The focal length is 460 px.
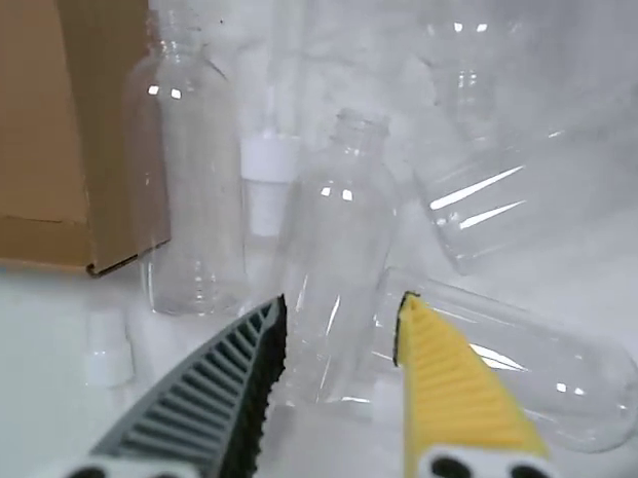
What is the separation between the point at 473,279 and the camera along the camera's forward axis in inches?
7.45

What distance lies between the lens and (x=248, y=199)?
21.1cm

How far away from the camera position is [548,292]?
182 millimetres

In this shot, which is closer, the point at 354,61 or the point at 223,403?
the point at 223,403

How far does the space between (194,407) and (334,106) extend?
135 mm

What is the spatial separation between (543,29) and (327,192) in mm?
98

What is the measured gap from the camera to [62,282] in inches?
10.64

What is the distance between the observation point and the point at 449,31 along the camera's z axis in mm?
170

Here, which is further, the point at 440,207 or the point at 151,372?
the point at 151,372

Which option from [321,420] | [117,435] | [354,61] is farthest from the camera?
[321,420]

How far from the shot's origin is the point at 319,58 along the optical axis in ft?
0.613

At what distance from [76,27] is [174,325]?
0.142 metres

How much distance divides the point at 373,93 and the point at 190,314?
0.140 metres

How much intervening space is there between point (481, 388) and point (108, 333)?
0.226m

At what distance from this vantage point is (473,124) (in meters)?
0.175

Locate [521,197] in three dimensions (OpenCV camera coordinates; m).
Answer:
(0.077, -0.016, 0.177)

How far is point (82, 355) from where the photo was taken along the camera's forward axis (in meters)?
0.275

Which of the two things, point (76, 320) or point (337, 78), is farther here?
point (76, 320)

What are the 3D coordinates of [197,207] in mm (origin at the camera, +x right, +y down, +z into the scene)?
(-57, -15, 219)

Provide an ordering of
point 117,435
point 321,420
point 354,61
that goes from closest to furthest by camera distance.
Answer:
point 117,435, point 354,61, point 321,420

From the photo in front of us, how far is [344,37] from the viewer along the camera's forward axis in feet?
0.597

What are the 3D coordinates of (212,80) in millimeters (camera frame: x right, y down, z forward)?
(-46, -68, 202)

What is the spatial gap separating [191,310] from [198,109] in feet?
0.325
